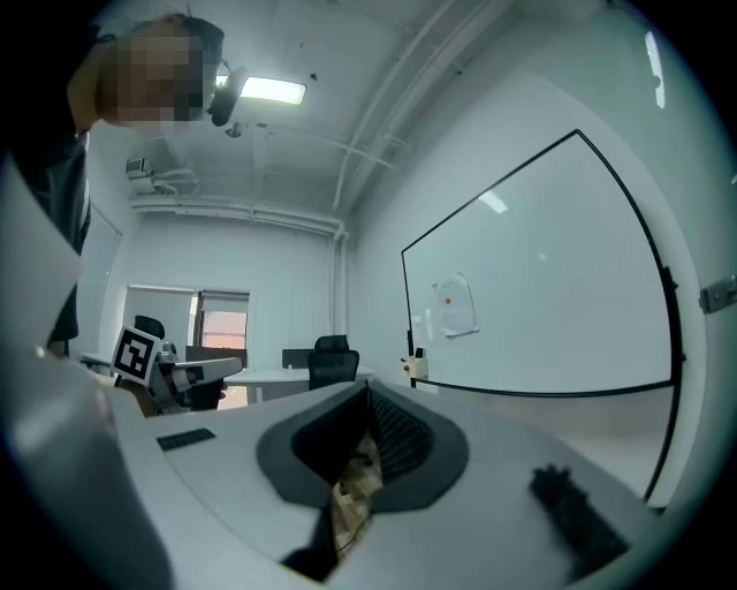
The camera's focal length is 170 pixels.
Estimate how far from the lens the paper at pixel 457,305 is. Approximately 801 millimeters.
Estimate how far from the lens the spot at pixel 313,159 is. Approximately 2192 millimeters.
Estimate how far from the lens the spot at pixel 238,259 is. Approximately 2111 millimeters.
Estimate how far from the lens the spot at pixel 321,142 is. Approximately 1928 millimeters.
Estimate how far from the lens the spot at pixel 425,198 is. Approximately 1481 millimeters.
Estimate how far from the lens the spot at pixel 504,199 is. Approximately 580 millimeters.
